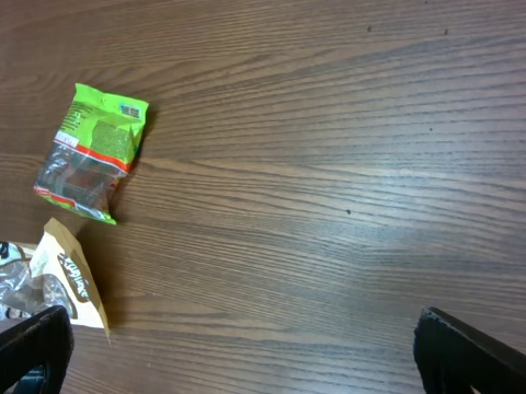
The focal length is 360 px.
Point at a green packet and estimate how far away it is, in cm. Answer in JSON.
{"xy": [89, 159], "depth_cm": 43.9}
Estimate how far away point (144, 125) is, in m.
0.43
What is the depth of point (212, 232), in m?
0.40
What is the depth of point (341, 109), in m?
0.35
